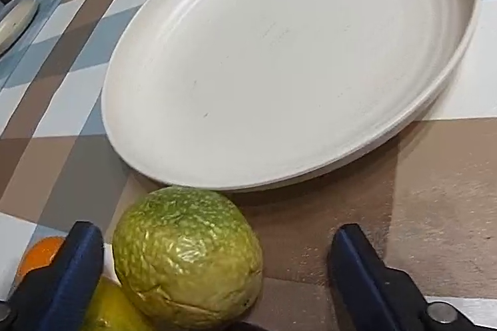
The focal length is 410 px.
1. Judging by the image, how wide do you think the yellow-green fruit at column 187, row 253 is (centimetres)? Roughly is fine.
Just about 4 cm.
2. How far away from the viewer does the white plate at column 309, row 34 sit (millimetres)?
The camera is 194 mm from the white plate at column 309, row 34.
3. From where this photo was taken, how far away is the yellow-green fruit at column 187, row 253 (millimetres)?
About 109 mm.
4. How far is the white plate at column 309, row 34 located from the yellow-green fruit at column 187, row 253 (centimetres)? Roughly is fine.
Approximately 13 cm.
